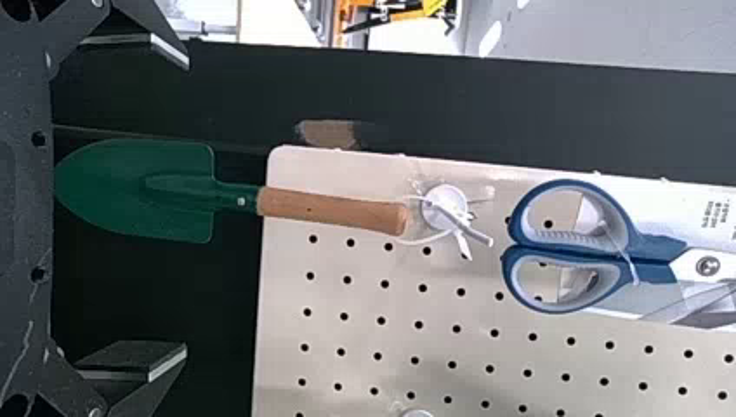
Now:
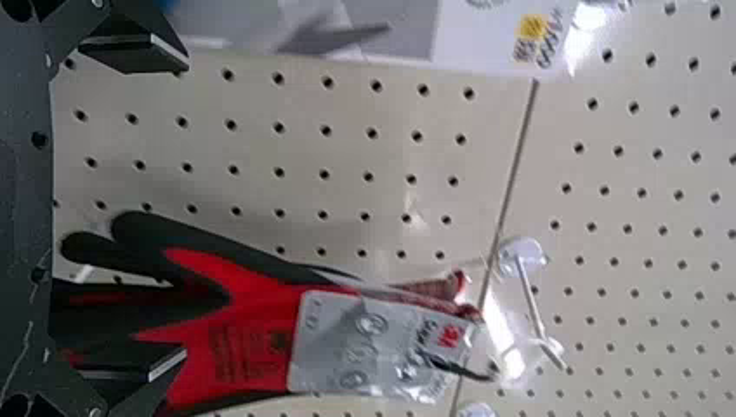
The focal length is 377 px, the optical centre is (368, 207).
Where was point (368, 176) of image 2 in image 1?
[642, 385]
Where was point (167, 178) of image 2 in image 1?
[471, 376]
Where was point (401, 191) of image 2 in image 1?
[673, 401]
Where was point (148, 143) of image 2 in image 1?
[463, 347]
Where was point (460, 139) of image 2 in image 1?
[728, 358]
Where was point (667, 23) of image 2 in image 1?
out of view
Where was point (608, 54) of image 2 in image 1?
out of view
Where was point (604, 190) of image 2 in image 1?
out of view
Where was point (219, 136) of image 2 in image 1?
[521, 345]
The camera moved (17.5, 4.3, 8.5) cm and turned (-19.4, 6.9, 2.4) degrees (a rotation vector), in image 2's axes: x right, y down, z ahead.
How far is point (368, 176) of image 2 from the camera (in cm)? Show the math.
Same point in image 1: (642, 385)
Lens distortion: small
With the camera's turn undone = (642, 385) rotated by (19.4, -6.9, -2.4) degrees = (563, 230)
Shift in x = 563 − 368 = 195 px
Pixels from centre = 563 − 368 = 195 px
Depth = (focal length × move right − pixels from centre × move ahead) / shift = (377 × 17.5 − 195 × 8.5) / 195 = (6597.5 − 1657.5) / 195 = 4940 / 195 = 25.3 cm
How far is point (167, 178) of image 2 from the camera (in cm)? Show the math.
Same point in image 1: (471, 376)
Lens distortion: small
With the camera's turn undone = (471, 376) rotated by (19.4, -6.9, -2.4) degrees = (421, 233)
Shift in x = 421 − 167 = 254 px
Pixels from centre = 421 − 368 = 53 px
Depth = (focal length × move right − pixels from centre × move ahead) / shift = (377 × 17.5 − 53 × 8.5) / 254 = (6597.5 − 450.5) / 254 = 6147 / 254 = 24.2 cm
